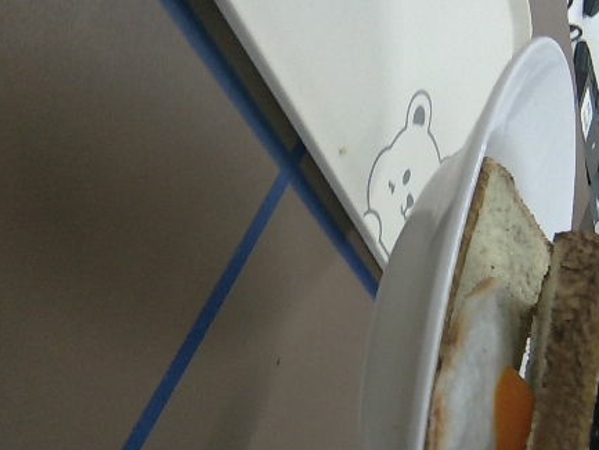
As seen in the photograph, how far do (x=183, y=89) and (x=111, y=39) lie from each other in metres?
0.036

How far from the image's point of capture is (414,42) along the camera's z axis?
15.16 inches

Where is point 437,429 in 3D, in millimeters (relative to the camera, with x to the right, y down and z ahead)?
(34, 50, 158)

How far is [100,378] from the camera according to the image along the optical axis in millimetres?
244

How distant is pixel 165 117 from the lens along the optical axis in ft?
0.802

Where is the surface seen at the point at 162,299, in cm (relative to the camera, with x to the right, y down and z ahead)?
(-5.4, 3.0, 26.2)

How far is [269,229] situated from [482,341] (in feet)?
0.513

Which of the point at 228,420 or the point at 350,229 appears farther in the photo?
the point at 350,229

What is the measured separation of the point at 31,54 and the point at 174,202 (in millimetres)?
79

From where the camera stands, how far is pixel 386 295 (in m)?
0.190

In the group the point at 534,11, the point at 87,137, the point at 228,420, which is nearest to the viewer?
the point at 87,137

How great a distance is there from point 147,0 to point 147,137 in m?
0.048

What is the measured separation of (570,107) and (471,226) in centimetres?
13.3

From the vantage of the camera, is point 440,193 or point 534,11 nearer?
point 440,193

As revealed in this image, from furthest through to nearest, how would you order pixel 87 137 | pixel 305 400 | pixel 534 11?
pixel 534 11, pixel 305 400, pixel 87 137

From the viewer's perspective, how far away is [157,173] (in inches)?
9.70

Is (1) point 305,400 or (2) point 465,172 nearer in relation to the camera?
(2) point 465,172

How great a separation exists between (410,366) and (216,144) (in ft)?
0.464

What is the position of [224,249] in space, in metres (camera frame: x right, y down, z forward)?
(-0.033, 0.011, 0.287)

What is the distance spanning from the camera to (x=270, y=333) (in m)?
0.328

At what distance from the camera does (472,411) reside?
163 mm

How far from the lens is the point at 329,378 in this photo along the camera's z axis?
38.6 centimetres

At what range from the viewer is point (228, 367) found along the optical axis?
1.004 ft
